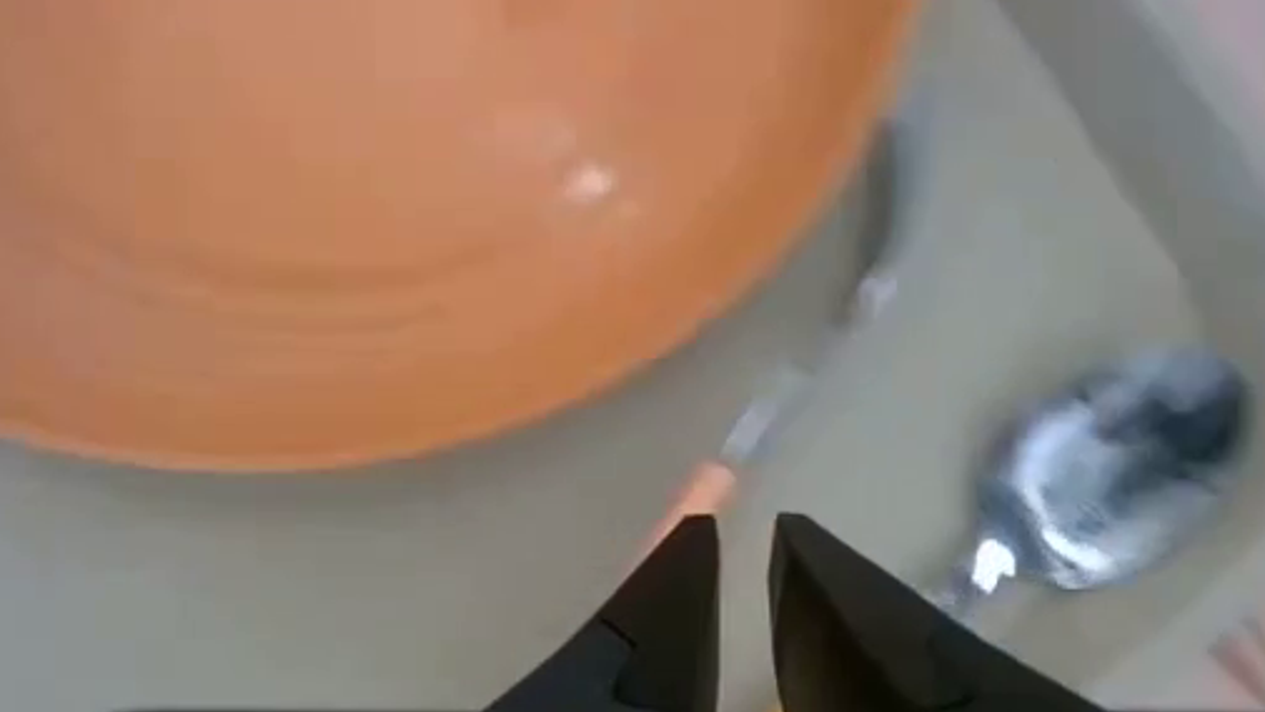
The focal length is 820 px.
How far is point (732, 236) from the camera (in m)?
0.154
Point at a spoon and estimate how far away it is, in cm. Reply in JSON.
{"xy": [1103, 485], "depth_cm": 17.9}
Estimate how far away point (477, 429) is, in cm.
14.3
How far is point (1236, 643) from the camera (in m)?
0.183
